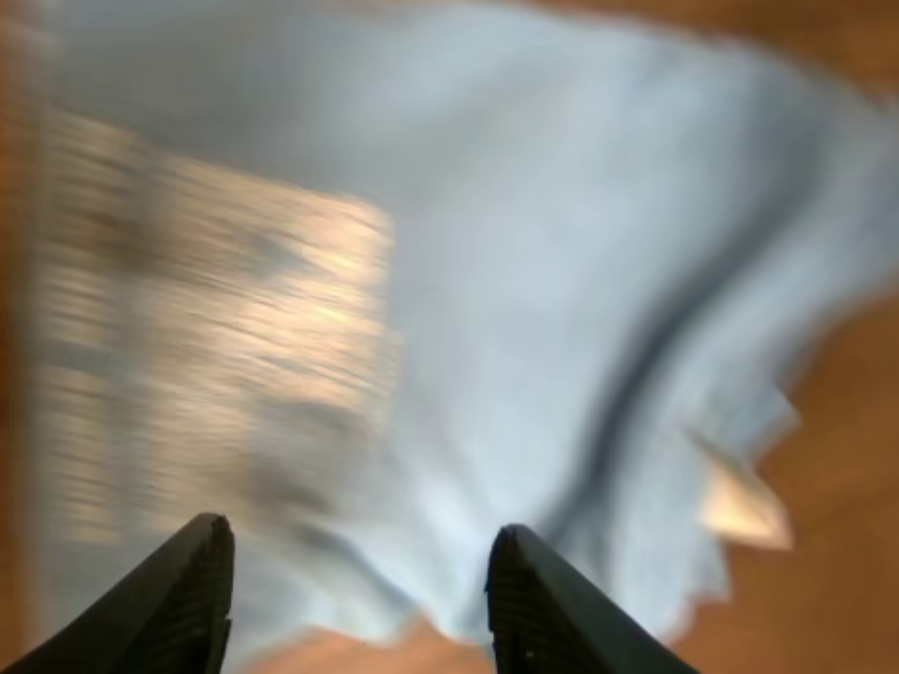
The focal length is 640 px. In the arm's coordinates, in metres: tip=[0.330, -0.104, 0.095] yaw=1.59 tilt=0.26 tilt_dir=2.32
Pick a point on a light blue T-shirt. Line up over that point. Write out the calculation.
Light blue T-shirt: pixel (521, 263)
Going straight down, the gripper lands at: (296, 336)
Error right in the picture ≈ 0.070 m
Error up in the picture ≈ 0.022 m
Picture right, in the arm's axes = (cos(yaw), sin(yaw)) = (cos(1.59), sin(1.59)) = (-0.019, 1.000)
Picture up, in the arm's axes = (-sin(yaw), cos(yaw)) = (-1.000, -0.019)
Move = error right × picture right + error up × picture up = 0.070 × (-0.019, 1.000) + 0.022 × (-1.000, -0.019) = (-0.023, 0.070) m
Goal = tip + move = (0.330, -0.104) + (-0.023, 0.070) = (0.307, -0.034) m
Distance to move = √((-0.023)² + 0.070²) = 0.074 m
Lined up already (within 0.02 m)? 0.074 ≥ 0.02, so no
